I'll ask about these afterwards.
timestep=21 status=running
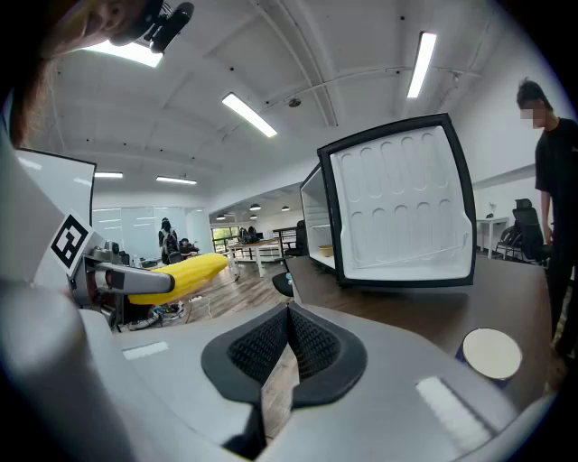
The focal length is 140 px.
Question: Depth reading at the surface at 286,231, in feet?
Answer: It's about 13.6 feet away.

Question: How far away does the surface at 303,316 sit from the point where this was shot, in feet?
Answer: Close to 0.3 feet.

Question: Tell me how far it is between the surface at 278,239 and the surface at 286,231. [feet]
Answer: ~1.3 feet

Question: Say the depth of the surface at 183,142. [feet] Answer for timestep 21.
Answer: 8.6 feet.

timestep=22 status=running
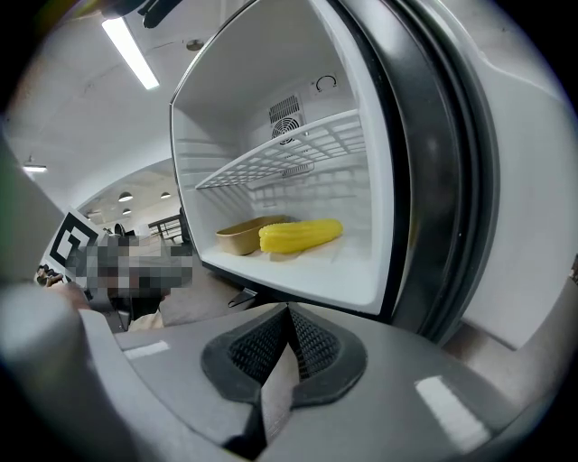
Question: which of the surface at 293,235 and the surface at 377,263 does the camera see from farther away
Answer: The surface at 293,235 sits farther back.

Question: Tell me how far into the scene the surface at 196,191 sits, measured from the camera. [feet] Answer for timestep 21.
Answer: Looks like 15.9 feet.

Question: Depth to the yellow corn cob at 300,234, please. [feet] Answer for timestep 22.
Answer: It's roughly 0.7 feet from the lens.

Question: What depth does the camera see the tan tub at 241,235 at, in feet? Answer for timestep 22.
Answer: Depth: 0.8 feet.

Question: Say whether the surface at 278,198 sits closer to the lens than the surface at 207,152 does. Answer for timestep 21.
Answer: No.

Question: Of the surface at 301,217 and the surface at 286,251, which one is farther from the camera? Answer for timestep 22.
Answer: The surface at 301,217 is more distant.

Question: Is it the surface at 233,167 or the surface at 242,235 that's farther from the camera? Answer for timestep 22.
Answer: The surface at 242,235 is further.

